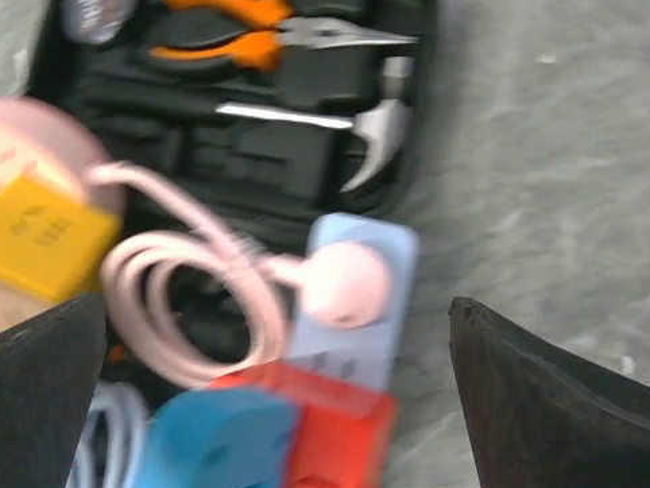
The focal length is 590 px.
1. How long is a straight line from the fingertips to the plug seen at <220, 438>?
about 4 cm
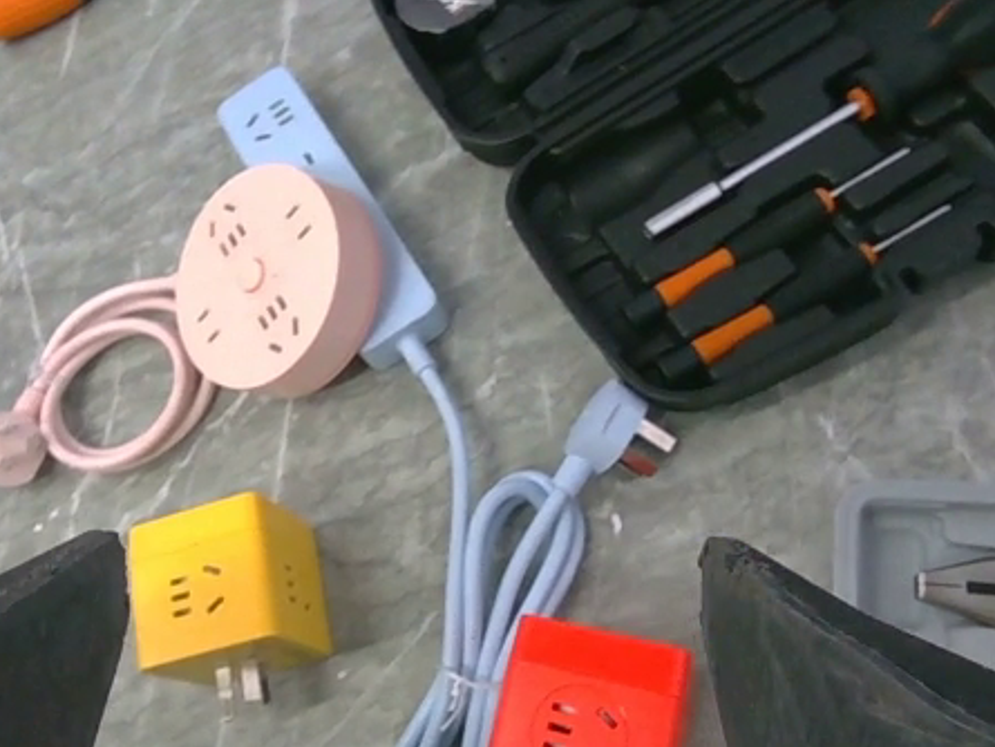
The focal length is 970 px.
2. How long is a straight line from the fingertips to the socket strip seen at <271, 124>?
about 38 cm
